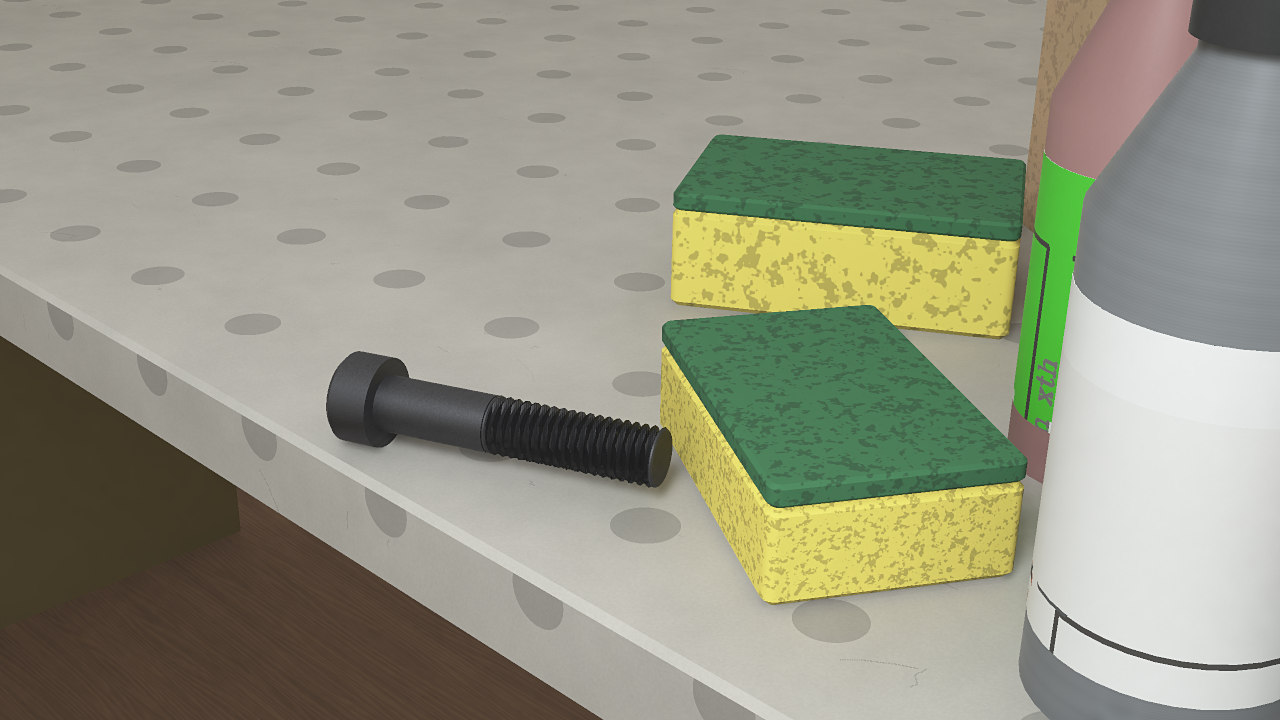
Which sits in front relative to the camera, the spot at pixel x=1043, y=79 or the spot at pixel x=1173, y=56?
=> the spot at pixel x=1173, y=56
Which sits in front relative to the camera, the bolt at x=488, y=423 or the spot at pixel x=1273, y=429?
=> the spot at pixel x=1273, y=429
Which sits in front relative to the camera, the spot at pixel x=1188, y=401 or the sponge at x=837, y=454?
=> the spot at pixel x=1188, y=401
Which sits in front relative to the camera, the spot at pixel x=17, y=411 or the spot at pixel x=226, y=70?
=> the spot at pixel x=226, y=70
How distant is the sponge at x=837, y=454 from the bolt at x=488, y=423?
=> 97 millimetres
I'd like the distance from the camera to the spot at pixel x=1033, y=358.
=> 409 millimetres
